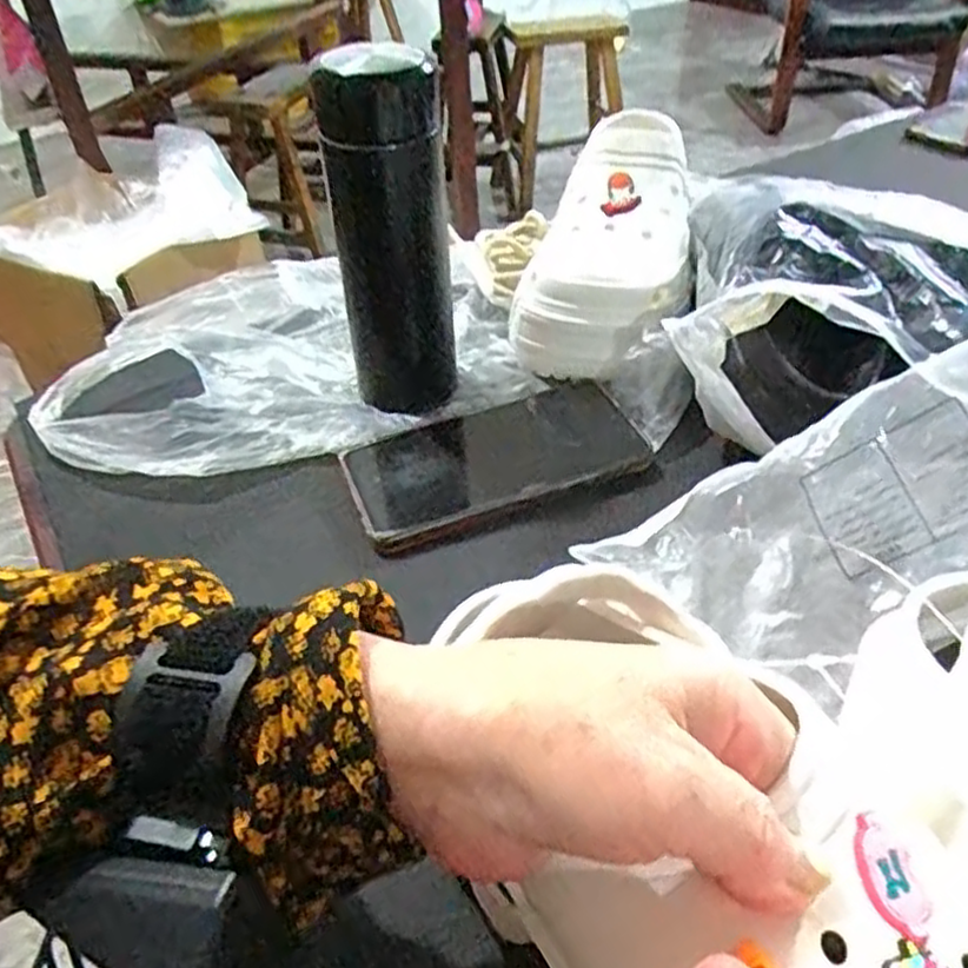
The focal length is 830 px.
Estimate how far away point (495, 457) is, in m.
0.466
